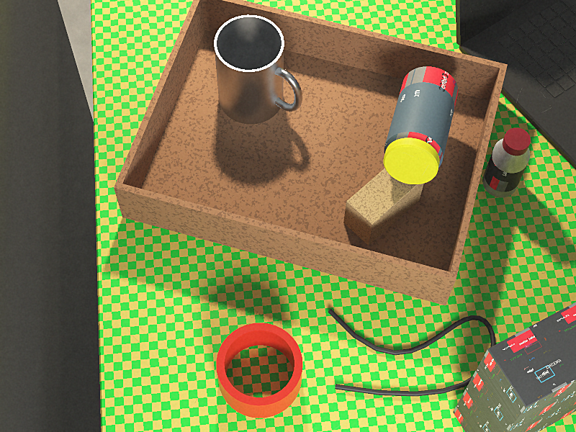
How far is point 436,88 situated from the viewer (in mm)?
1199

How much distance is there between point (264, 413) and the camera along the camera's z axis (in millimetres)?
1114

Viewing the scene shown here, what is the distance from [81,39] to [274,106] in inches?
50.77

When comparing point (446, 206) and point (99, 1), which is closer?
point (446, 206)

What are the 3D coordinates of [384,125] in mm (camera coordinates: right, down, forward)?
(123, -115, 1298)

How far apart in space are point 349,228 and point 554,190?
0.260 meters

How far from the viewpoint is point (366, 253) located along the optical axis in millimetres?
1138

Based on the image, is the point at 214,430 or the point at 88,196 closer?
the point at 214,430

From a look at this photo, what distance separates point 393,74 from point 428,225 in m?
0.219

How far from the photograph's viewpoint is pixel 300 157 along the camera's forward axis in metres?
1.276

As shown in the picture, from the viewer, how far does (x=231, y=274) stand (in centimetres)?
120.6

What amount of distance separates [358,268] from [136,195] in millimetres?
268

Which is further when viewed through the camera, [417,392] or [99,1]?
[99,1]

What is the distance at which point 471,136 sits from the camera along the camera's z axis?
129.3 cm

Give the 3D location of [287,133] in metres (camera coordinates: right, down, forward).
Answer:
(0.000, -0.104, 1.292)

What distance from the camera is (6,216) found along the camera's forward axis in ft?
3.781

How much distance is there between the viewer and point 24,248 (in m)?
1.233

